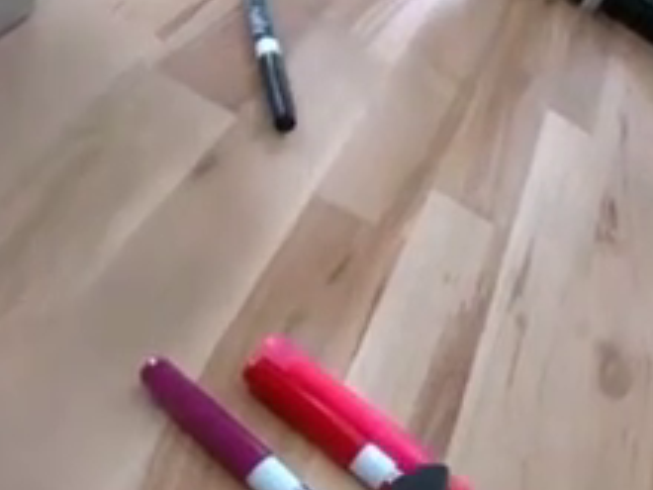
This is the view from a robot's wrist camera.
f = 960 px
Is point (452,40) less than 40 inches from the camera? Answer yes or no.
Yes
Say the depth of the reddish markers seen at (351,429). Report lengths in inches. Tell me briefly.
Depth: 13.0 inches.
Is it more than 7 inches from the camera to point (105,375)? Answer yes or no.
Yes
